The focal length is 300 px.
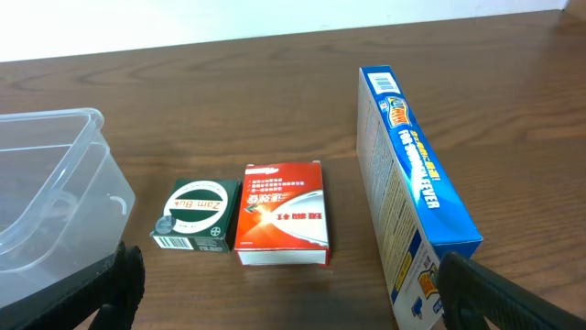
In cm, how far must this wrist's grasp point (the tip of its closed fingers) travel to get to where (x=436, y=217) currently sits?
8.6

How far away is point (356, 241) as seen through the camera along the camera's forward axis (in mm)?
249

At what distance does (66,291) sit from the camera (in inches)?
2.58

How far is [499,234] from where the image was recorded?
0.244 meters

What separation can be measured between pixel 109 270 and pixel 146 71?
49.9 centimetres

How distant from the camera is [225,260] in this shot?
0.807 ft

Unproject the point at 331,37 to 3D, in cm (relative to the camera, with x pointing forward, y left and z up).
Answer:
(53.7, -7.6, 22.9)

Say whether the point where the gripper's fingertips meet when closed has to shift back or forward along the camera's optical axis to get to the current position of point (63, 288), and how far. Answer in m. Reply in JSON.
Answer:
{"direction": "back", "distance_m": 0.029}

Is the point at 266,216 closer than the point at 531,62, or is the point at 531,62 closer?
the point at 266,216

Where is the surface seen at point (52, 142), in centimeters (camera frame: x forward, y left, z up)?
(26.8, 21.6, 1.9)

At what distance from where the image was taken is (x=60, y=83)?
19.17 inches

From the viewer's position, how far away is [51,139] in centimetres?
26.6

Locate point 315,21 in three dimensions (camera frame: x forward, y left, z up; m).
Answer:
(0.548, -0.047, 0.263)

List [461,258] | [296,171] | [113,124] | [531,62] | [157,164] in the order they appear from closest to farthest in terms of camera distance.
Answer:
[461,258] < [296,171] < [157,164] < [113,124] < [531,62]

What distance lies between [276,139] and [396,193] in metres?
0.192

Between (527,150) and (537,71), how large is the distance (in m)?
0.182

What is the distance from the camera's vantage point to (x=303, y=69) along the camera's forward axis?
46.1cm

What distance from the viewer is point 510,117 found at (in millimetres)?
346

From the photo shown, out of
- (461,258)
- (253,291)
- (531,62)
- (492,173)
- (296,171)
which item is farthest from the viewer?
(531,62)

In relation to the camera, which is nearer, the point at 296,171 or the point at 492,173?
the point at 296,171

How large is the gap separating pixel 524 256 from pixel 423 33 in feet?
1.391

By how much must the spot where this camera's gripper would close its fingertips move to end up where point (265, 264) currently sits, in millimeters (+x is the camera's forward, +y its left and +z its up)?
(141, 20, -45)

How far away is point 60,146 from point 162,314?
0.588 feet

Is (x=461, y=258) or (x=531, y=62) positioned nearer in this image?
(x=461, y=258)

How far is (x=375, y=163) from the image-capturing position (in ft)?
0.751

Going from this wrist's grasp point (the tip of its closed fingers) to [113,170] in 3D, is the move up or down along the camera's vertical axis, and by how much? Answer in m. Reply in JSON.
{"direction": "up", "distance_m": 0.028}

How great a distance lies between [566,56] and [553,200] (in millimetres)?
306
